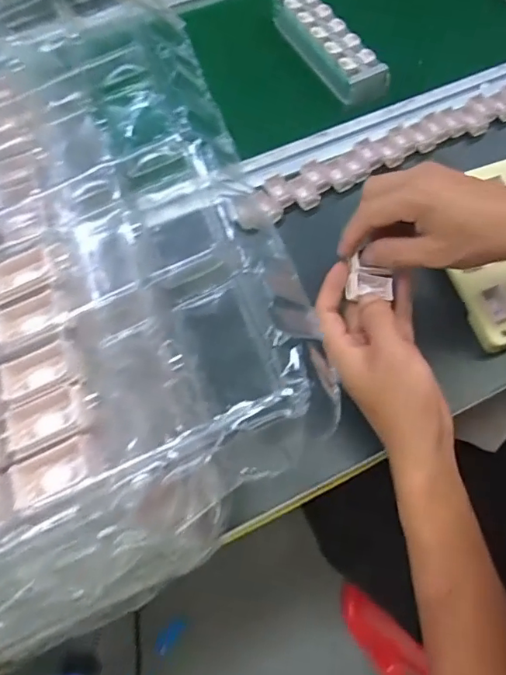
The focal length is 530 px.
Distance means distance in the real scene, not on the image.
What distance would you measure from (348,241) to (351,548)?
0.367m

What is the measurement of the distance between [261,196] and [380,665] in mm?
770

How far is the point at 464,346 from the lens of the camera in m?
0.492

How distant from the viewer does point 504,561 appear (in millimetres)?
496

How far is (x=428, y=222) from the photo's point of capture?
352 mm

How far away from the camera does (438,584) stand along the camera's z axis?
0.342 metres

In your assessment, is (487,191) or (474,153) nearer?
(487,191)

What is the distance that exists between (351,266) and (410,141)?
0.763ft

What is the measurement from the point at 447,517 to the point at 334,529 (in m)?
0.276

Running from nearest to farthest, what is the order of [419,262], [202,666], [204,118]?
[204,118] < [419,262] < [202,666]

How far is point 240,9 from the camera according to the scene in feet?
2.323

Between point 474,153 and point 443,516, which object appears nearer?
point 443,516

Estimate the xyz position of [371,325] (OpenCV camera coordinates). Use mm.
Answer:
(88, -10, 377)

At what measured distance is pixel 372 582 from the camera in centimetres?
59.9

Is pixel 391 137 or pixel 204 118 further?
pixel 391 137

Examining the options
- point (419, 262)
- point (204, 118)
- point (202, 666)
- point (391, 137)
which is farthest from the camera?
point (202, 666)

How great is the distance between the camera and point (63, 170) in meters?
0.347

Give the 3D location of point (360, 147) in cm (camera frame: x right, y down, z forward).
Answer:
(11.9, -20.9, 54.4)

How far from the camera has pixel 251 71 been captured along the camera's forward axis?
29.32 inches

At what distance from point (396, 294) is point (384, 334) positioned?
59 millimetres

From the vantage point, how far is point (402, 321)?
40.9 cm

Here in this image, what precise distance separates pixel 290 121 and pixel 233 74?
11.0cm

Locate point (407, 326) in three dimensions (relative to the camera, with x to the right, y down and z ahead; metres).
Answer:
(0.124, -0.010, 0.408)
